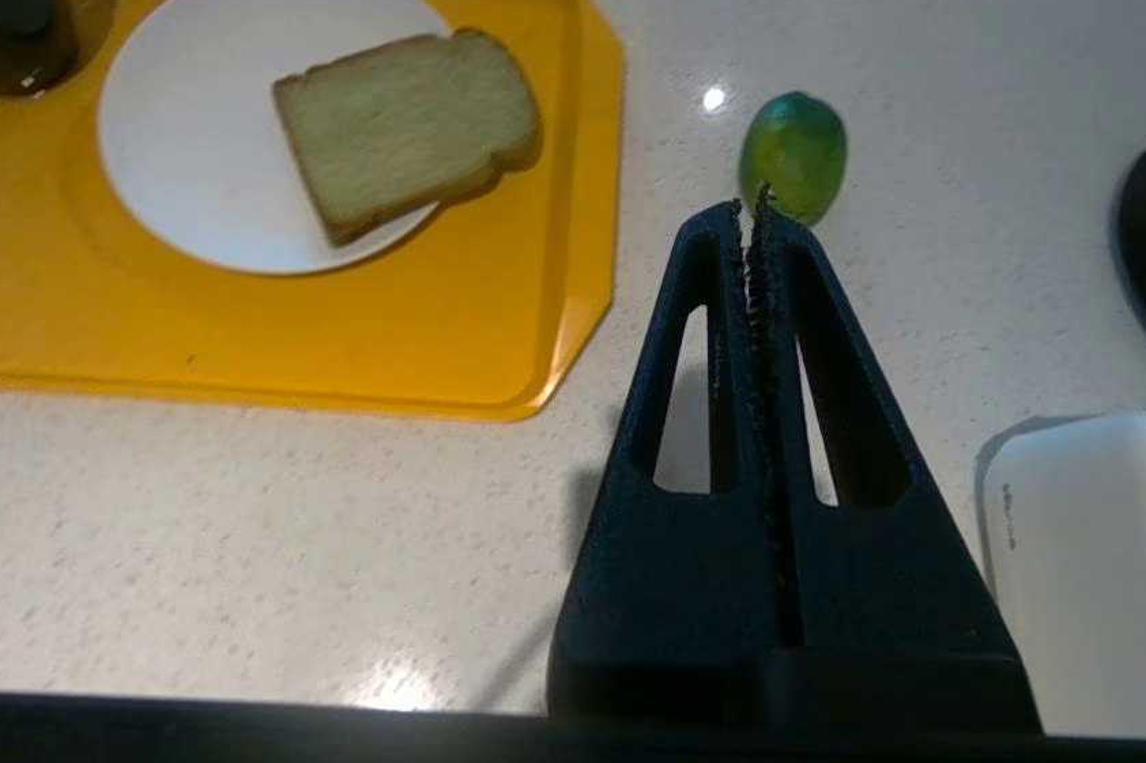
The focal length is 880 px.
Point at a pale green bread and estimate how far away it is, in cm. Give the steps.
Position in the image: (410, 117)
Edges: (300, 167), (522, 74)
Span in the image = √((522 − 300)² + (167 − 74)²) = 241 px
Actual span ≈ 13.1 cm
Depth = focal length × actual span / span in the image = 880 × 13.1 / 241 = 47.8 cm
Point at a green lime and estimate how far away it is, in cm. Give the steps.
Position in the image: (796, 138)
Edges: (746, 137), (842, 172)
Span in the image = √((842 − 746)² + (172 − 137)²) = 102 px
Actual span ≈ 5.8 cm
Depth = focal length × actual span / span in the image = 880 × 5.8 / 102 = 50.0 cm
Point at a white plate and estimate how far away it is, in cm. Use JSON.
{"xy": [276, 15], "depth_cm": 51.7}
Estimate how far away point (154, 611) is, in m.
0.412
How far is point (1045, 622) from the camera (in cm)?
42.3
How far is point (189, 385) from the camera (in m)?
0.445
